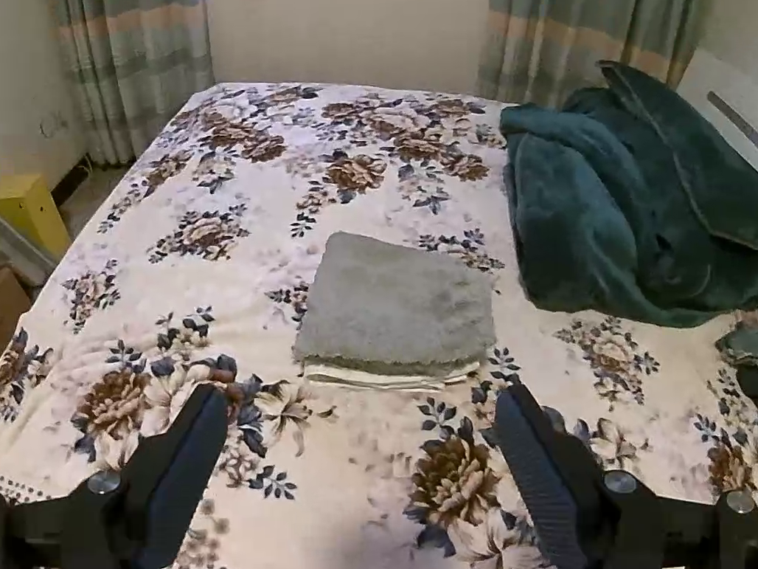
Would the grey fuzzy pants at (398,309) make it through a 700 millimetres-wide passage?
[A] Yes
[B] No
A
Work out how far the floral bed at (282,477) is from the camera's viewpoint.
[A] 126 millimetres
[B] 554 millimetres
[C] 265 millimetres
B
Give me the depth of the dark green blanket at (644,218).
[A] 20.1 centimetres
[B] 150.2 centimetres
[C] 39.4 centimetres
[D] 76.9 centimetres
D
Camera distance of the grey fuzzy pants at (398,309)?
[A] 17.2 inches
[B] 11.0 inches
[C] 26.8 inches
C
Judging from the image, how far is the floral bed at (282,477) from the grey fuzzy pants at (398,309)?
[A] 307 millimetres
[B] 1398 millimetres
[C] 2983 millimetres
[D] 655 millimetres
A
